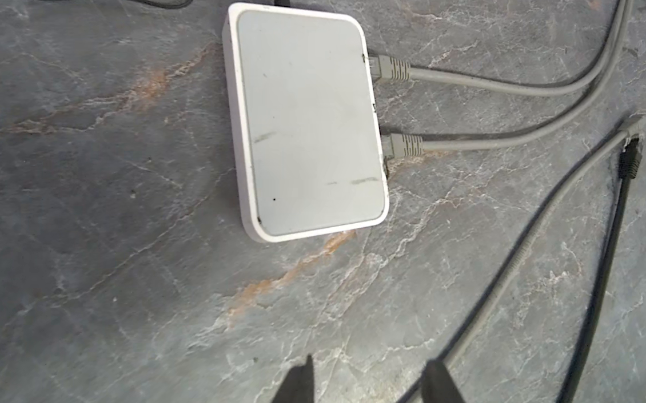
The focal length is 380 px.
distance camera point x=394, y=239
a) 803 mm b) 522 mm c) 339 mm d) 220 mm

d) 220 mm

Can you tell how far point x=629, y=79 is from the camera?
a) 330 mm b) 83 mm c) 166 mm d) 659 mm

a) 330 mm

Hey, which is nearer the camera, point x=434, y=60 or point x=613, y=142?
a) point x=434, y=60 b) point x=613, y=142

a) point x=434, y=60

